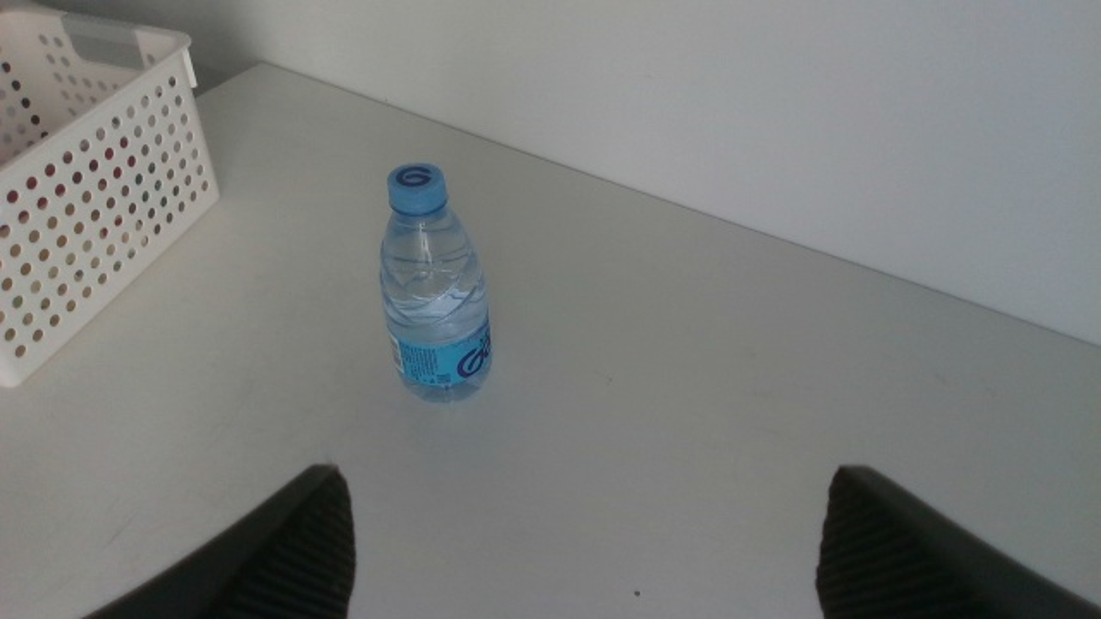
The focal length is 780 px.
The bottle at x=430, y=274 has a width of 6 cm.
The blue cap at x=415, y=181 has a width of 3 cm.
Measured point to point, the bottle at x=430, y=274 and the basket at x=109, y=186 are 28 cm apart.
